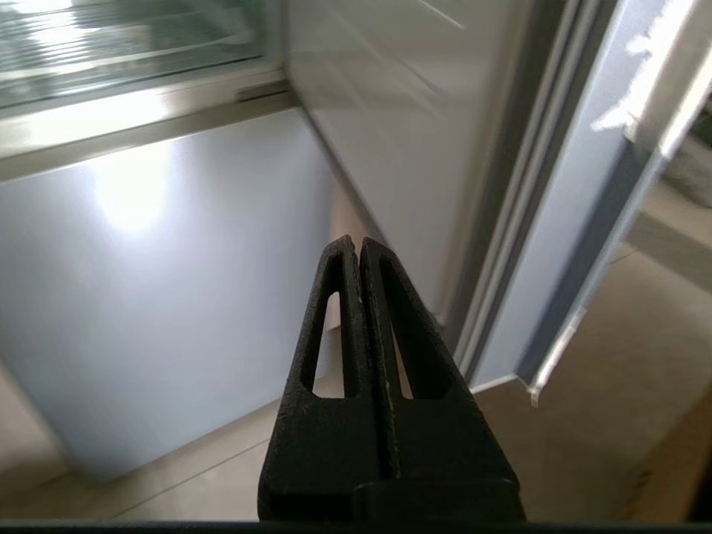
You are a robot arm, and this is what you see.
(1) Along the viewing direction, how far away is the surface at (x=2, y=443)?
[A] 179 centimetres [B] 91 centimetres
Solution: B
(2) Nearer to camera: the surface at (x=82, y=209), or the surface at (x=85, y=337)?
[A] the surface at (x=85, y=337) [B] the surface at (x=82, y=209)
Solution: B
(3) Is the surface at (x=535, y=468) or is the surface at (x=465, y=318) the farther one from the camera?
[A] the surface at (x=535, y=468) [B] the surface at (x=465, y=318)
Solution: A
